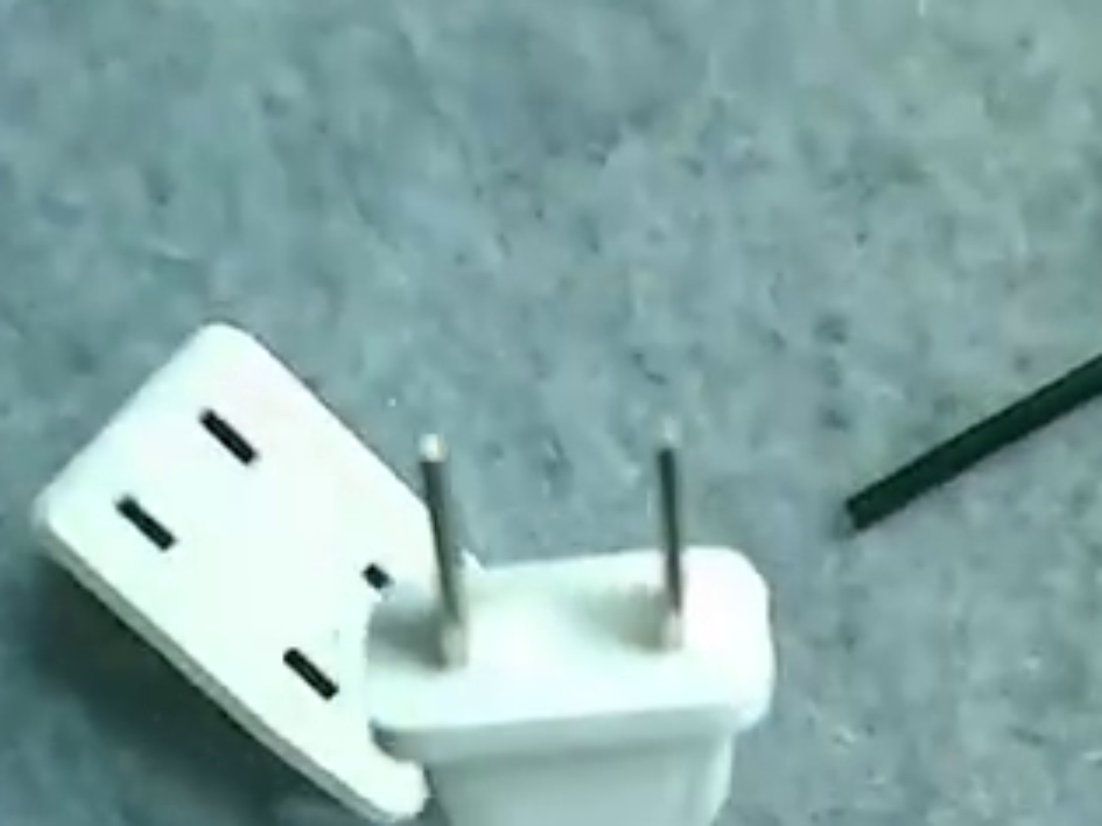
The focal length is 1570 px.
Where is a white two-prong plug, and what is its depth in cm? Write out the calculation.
Position in the image: (571, 701)
Edges: (370, 667), (728, 776)
Apparent size = √((728 - 370)² + (776 - 667)²) = 374 px
Actual size ≈ 2.4 cm
Depth = focal length × actual size / apparent size = 1570 × 2.4 / 374 = 10.1 cm
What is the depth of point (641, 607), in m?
0.10
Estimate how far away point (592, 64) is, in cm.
18.2
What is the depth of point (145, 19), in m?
0.17
